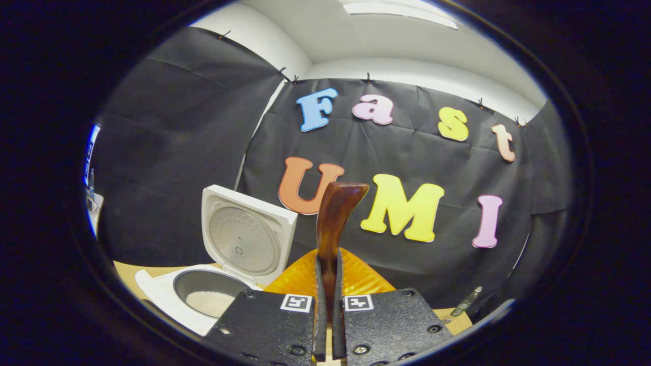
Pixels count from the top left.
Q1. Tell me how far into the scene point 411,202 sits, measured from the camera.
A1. about 66.6 cm

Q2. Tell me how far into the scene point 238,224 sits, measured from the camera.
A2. about 28.8 cm

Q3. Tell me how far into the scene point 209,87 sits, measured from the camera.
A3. about 52.6 cm

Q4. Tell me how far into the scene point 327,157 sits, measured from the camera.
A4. about 81.1 cm

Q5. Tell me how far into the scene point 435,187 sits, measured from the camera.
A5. about 64.6 cm

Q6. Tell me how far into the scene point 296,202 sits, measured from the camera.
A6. about 78.1 cm

